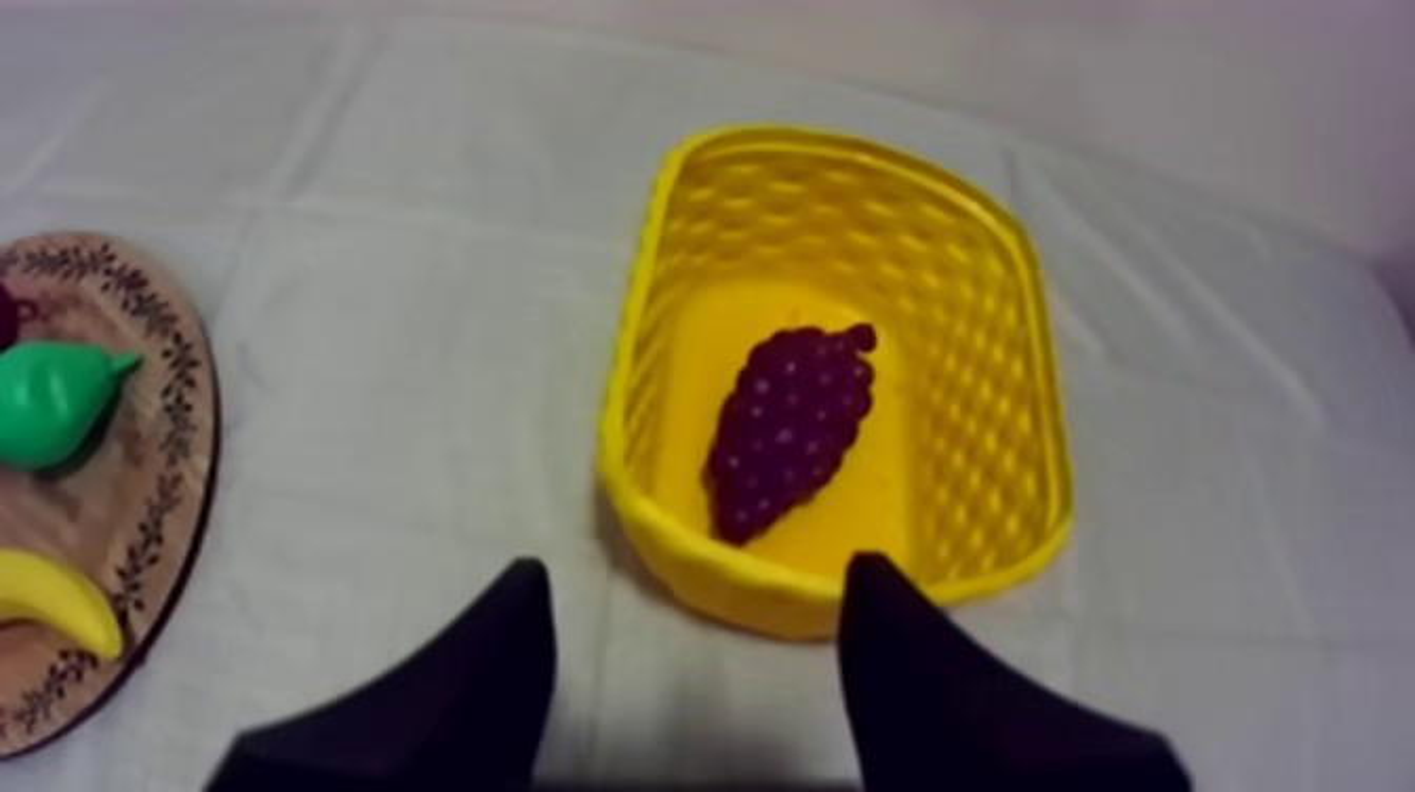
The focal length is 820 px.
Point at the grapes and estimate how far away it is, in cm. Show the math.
Position in the image: (790, 428)
Opposite edges: (728, 398), (843, 455)
Size in the image = √((843 - 728)² + (455 - 398)²) = 128 px
True size ≈ 5.6 cm
Distance = focal length × true size / size in the image = 820 × 5.6 / 128 = 35.9 cm
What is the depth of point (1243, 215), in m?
0.58
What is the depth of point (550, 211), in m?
0.44
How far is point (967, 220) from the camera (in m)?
0.37
